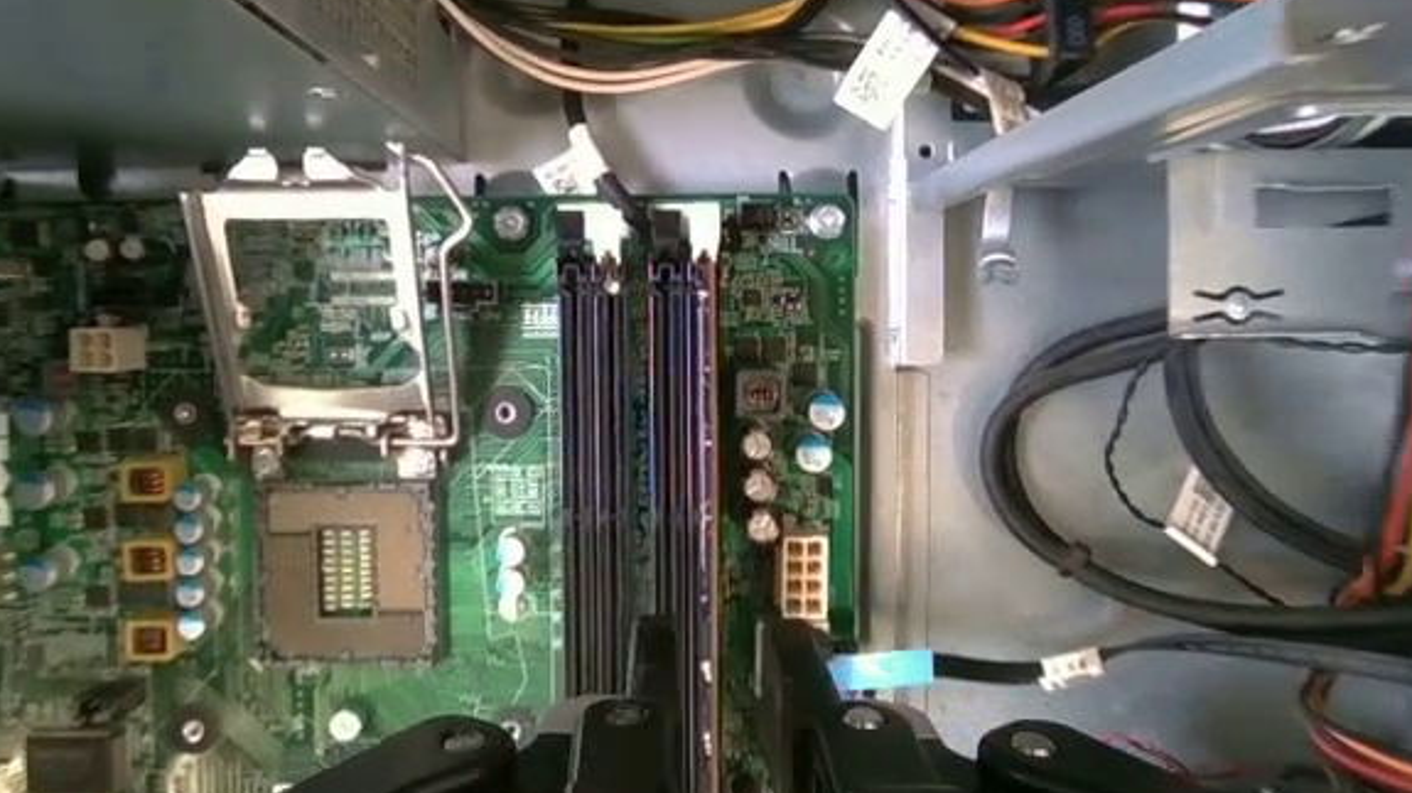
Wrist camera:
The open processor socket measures 0.040 meters across.
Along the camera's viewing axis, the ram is 0.199 meters out.
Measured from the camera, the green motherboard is 0.223 meters away.
